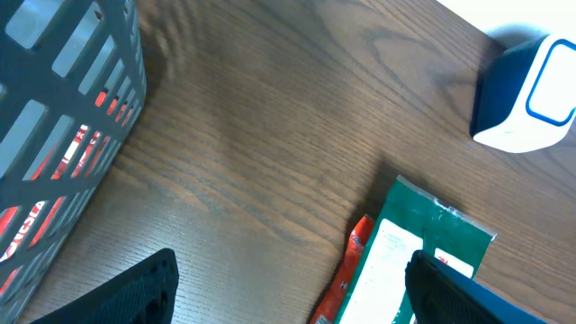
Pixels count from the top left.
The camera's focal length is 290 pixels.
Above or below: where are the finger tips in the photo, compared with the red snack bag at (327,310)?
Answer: above
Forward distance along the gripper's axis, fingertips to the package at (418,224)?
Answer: 16.4 cm
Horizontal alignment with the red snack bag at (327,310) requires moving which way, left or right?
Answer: right
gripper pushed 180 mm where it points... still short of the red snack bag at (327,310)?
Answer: no
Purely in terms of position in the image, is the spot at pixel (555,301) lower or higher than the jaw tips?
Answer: lower
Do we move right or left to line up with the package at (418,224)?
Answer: right
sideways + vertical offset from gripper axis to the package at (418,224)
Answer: right: 12.9 cm, then down: 11.2 cm
